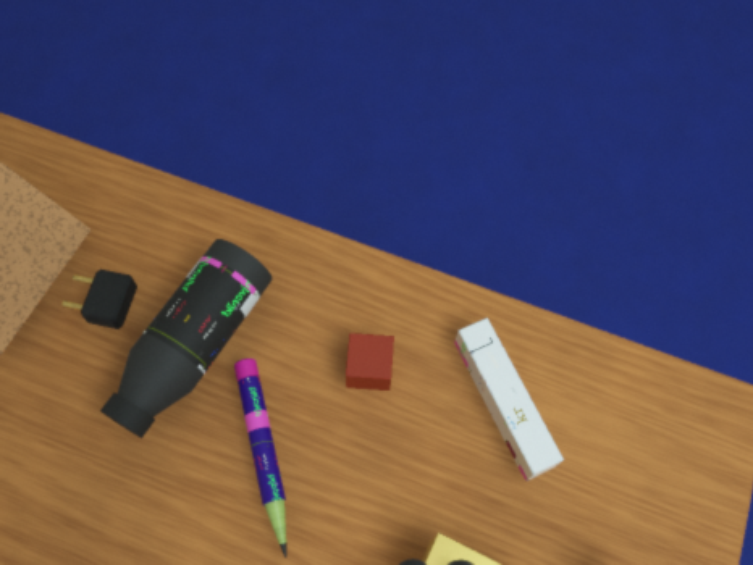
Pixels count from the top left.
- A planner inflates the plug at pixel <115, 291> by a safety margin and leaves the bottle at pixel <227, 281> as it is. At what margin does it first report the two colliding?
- 2.5 cm.
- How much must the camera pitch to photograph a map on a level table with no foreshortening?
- 22°.
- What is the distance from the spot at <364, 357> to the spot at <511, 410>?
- 9.7 cm.
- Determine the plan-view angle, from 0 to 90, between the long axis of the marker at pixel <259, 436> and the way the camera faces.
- 17°.
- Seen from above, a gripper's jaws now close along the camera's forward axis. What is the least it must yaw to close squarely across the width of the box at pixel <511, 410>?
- 65°.
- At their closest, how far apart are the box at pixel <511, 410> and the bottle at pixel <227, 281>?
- 12.7 cm.
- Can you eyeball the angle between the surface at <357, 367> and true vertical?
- 89°.
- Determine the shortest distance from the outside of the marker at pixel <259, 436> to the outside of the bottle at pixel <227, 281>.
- 1.2 cm.
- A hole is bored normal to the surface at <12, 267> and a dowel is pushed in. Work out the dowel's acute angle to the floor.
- 42°.
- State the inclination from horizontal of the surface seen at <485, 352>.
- 0°.
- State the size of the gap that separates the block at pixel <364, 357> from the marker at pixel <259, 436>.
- 5.2 cm.
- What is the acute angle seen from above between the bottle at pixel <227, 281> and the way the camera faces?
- 29°.
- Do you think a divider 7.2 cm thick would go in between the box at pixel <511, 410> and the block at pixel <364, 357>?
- No.
